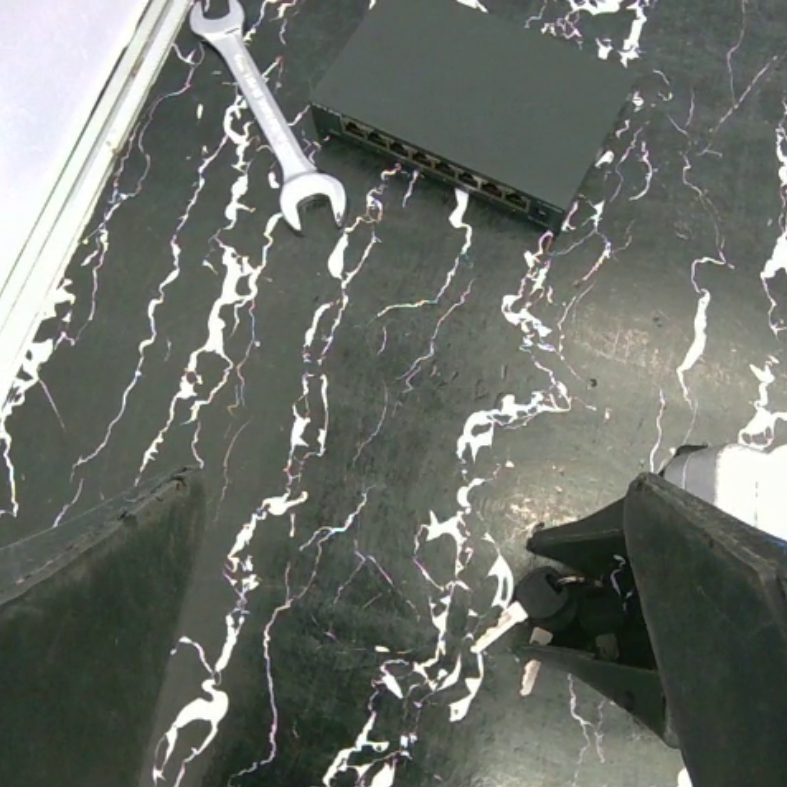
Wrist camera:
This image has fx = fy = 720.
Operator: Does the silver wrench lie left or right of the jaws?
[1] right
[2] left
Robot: [2] left
